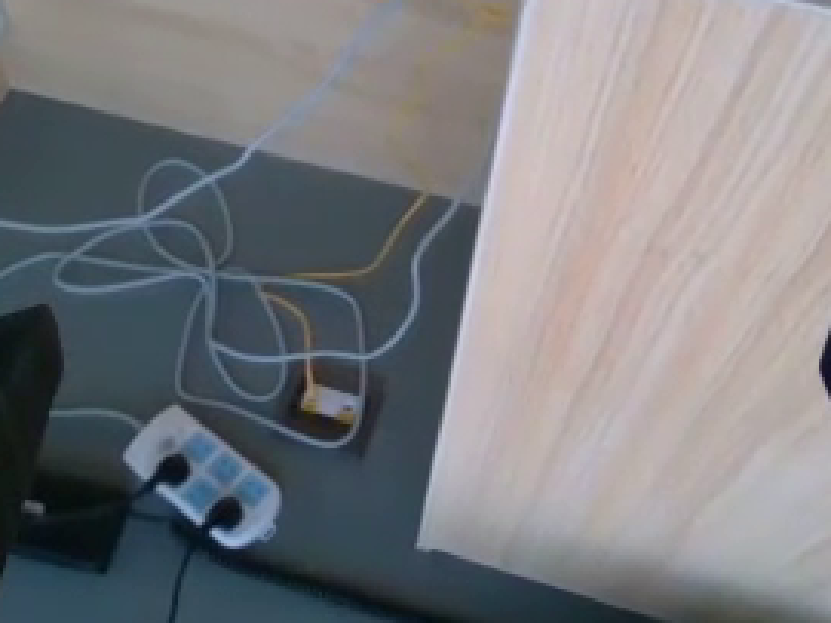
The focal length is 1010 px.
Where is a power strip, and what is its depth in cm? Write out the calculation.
Location: (213, 471)
Edge pixels: (142, 430), (270, 535)
Span in pixels = sqrt((270 - 142)**2 + (535 - 430)**2) = 166 px
True span ~ 17.0 cm
Depth = focal length * true span / span in pixels = 1010 * 17.0 / 166 = 103.4 cm
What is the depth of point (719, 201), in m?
0.487
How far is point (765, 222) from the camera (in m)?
0.490
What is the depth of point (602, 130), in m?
0.471
